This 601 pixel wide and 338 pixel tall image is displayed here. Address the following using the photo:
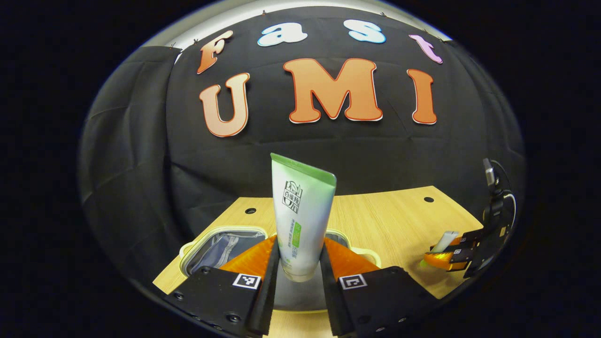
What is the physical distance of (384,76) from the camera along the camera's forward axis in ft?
1.431

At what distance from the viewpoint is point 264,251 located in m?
0.106

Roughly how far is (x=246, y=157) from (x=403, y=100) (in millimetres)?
801

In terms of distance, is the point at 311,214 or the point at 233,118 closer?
the point at 311,214

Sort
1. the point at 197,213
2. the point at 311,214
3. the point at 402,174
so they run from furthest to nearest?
the point at 197,213 > the point at 402,174 > the point at 311,214

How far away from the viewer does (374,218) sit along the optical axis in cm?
52.3

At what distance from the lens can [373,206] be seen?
0.598 m

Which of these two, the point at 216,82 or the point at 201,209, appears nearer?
the point at 216,82

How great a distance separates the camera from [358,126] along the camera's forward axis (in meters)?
0.562

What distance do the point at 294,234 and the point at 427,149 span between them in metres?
0.800

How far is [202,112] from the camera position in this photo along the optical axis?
23.85 inches

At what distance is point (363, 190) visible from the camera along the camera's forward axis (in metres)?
0.698

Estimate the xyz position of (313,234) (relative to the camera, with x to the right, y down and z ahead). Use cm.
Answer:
(0.9, 4.7, 9.1)

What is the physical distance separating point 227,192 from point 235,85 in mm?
664

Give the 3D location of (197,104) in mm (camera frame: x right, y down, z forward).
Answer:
(-545, -410, 586)

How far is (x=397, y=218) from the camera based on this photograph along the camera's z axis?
18.93 inches

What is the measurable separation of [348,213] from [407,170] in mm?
397
